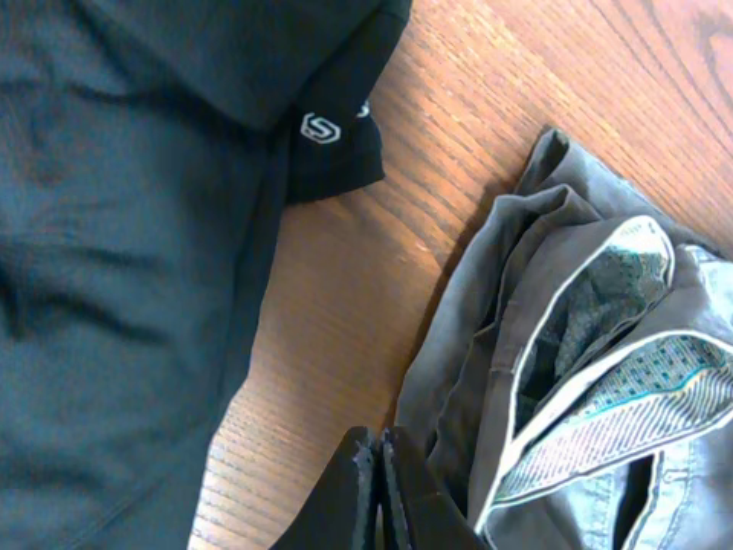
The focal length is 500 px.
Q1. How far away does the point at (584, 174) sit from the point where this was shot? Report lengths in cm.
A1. 27.5

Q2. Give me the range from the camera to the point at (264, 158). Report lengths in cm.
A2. 20.8

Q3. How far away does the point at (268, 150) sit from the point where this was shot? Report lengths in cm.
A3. 20.8

